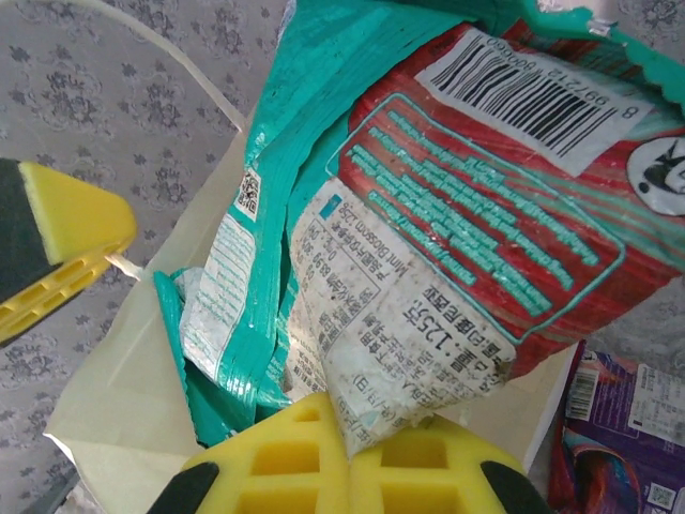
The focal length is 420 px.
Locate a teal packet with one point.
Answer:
[460,214]

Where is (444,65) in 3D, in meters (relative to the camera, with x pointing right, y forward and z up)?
(0.017, 0.071, 0.033)

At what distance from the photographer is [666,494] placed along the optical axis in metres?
0.246

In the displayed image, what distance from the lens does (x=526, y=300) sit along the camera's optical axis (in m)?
0.060

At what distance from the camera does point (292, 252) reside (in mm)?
82

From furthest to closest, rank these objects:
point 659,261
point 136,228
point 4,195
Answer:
point 136,228 > point 4,195 > point 659,261

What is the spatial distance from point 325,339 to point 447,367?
0.070ft

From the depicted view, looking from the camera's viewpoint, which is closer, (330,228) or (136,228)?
(330,228)

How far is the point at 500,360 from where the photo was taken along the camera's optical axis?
0.202 feet

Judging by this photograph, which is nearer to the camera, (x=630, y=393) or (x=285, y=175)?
(x=285, y=175)

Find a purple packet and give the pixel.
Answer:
(632, 429)

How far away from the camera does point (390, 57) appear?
75 mm

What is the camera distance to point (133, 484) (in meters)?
0.138

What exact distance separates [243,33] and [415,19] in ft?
1.592

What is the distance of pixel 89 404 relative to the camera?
14.1cm

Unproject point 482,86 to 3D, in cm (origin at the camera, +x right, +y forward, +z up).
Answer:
(2.2, 6.8, 2.8)

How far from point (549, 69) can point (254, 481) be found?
76 millimetres

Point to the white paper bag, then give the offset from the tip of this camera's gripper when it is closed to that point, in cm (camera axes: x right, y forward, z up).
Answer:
(119,419), offset (-7.8, 4.8, -2.0)

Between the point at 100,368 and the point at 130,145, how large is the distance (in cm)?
35.2

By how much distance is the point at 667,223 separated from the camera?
0.181ft
